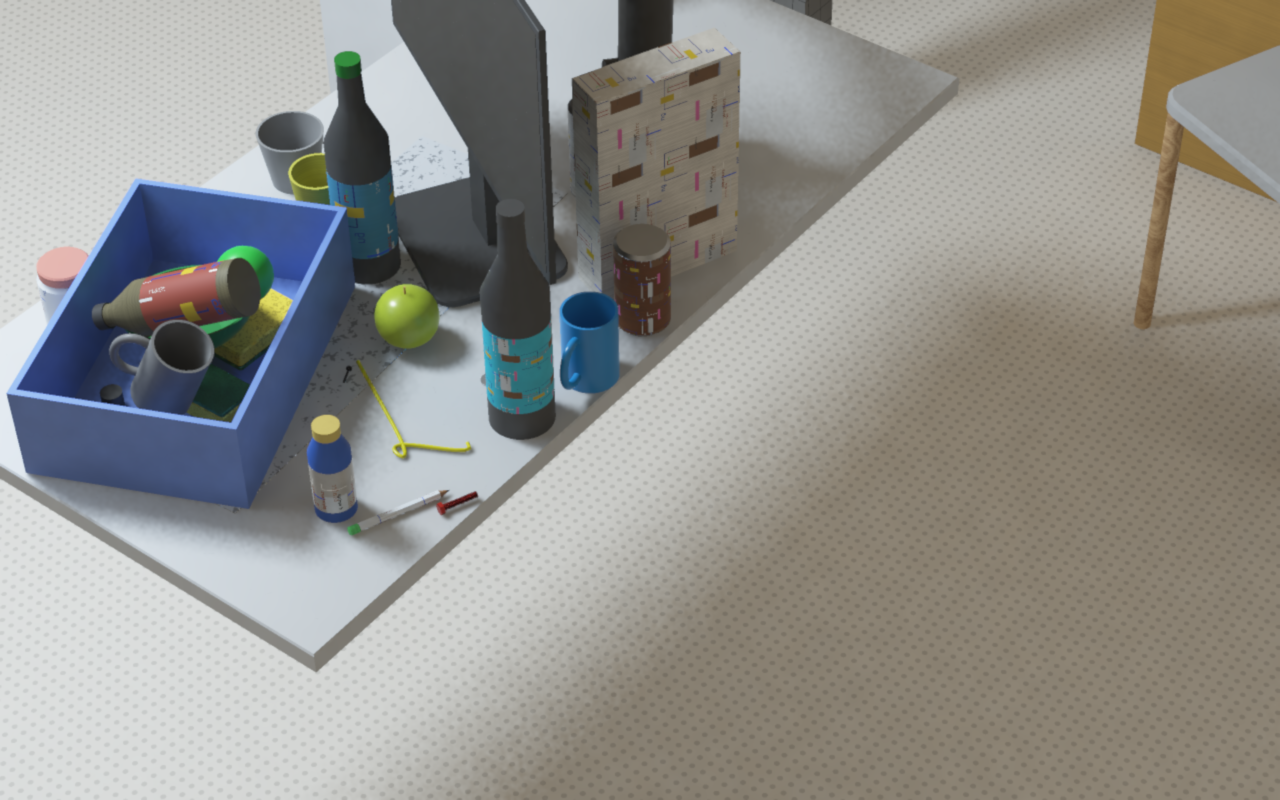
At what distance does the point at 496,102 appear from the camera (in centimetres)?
281.4

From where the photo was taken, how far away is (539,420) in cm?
283.4

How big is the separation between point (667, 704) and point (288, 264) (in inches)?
37.12

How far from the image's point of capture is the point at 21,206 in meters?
4.439

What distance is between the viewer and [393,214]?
3.001 metres

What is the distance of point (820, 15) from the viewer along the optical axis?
4.353 metres

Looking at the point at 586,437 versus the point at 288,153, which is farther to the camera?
the point at 586,437

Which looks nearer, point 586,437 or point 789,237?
point 789,237

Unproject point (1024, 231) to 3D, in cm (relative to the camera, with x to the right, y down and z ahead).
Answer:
(65.8, -28.8, 436.1)

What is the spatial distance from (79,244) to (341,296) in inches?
59.42

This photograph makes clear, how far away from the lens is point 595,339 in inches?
111.98

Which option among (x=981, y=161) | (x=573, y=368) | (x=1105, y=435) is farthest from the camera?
(x=981, y=161)

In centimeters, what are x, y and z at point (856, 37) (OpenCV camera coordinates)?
(28.9, -48.4, 340.4)

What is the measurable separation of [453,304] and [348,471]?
1.163 feet

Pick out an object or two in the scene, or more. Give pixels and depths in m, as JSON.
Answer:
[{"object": "monitor", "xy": [498, 132], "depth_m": 2.841}, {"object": "bottle", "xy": [184, 298], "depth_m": 2.783}]

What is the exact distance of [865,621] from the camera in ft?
12.184

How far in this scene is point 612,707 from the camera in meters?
3.600

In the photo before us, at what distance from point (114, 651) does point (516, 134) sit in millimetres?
1286
